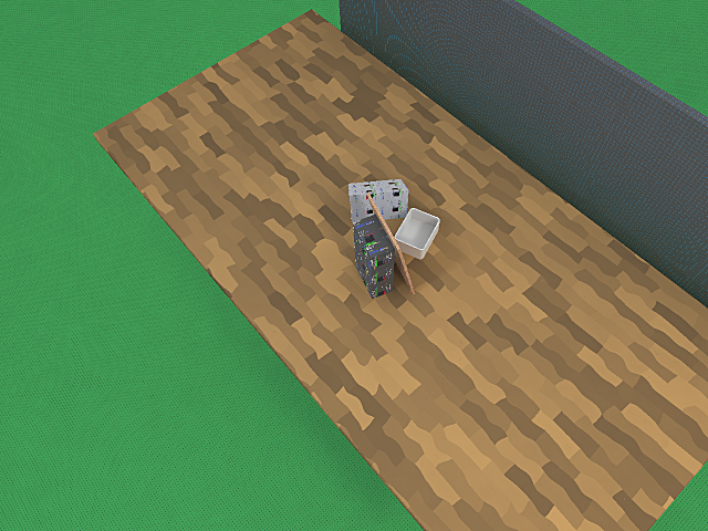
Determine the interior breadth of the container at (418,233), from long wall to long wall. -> 0.061 meters
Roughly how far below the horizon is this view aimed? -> 60°
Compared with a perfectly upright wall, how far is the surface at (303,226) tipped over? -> 90°
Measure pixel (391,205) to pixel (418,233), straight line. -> 0.084 meters
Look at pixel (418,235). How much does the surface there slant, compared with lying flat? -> 0°
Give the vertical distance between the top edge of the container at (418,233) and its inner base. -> 0.033 meters
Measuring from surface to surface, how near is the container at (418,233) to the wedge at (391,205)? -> 0.007 meters
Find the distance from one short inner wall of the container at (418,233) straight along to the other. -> 0.081 meters
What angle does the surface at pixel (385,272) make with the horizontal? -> 90°
